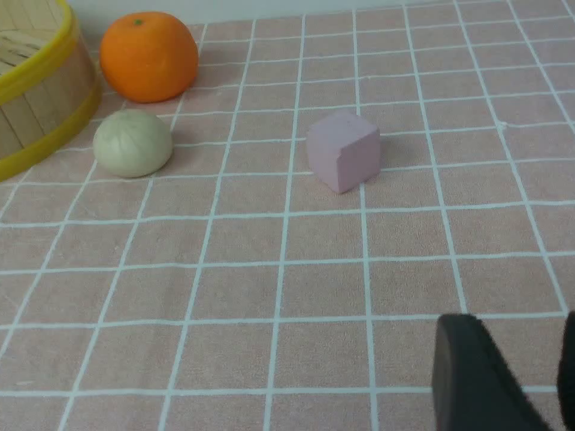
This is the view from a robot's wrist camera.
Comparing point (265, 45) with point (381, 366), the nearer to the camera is point (381, 366).
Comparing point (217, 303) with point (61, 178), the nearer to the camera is point (217, 303).
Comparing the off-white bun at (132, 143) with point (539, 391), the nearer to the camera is point (539, 391).
